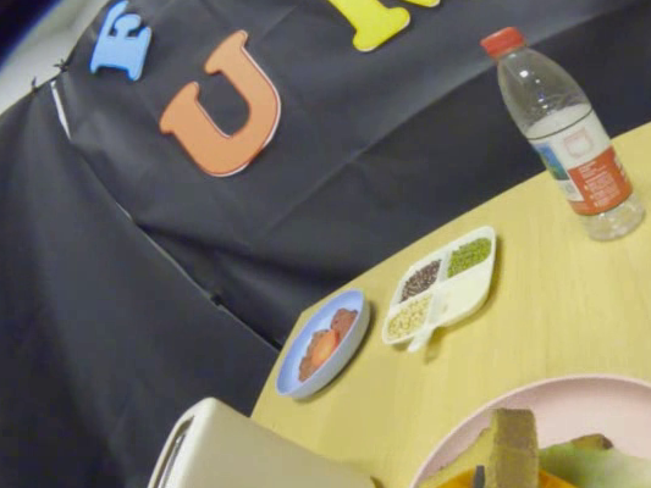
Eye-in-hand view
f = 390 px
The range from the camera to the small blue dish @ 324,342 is 571 millimetres.
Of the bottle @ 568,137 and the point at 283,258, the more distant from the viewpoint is the point at 283,258.
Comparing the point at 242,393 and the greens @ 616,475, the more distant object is the point at 242,393.
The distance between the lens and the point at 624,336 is 196 millimetres.
